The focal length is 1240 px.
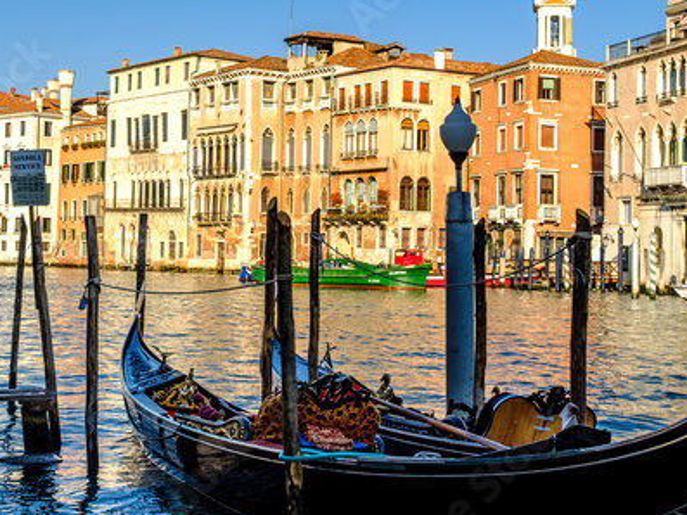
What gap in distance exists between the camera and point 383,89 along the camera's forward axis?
4758 cm

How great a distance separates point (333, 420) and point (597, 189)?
128 ft

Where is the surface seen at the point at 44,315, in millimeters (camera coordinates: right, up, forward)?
(-2339, -450, 9650)

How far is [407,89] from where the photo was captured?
4718 cm

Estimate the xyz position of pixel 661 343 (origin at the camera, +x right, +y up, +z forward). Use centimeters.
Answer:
(543, -145, 2123)

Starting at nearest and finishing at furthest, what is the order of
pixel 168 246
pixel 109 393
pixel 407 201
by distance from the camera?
pixel 109 393, pixel 407 201, pixel 168 246

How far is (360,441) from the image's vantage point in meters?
7.02

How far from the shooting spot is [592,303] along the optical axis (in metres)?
34.0

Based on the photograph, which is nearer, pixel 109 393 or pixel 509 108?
pixel 109 393

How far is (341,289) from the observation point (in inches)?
1692

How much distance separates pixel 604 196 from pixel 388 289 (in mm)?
8389

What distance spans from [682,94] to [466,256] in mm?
32298

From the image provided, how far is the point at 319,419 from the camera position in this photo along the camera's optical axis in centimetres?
714

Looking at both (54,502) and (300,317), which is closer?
(54,502)

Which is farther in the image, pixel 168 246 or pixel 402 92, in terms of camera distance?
pixel 168 246

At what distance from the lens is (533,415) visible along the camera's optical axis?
22.2 ft

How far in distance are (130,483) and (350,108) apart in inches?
1630

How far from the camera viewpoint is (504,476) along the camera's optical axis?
5800 mm

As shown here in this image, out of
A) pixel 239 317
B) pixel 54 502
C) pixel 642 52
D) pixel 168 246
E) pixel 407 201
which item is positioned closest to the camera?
pixel 54 502

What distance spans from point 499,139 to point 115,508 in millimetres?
37784

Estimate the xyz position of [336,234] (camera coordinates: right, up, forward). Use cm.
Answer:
(-29, 97, 5078)

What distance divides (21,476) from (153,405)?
1.13m

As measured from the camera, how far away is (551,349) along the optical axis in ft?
65.8
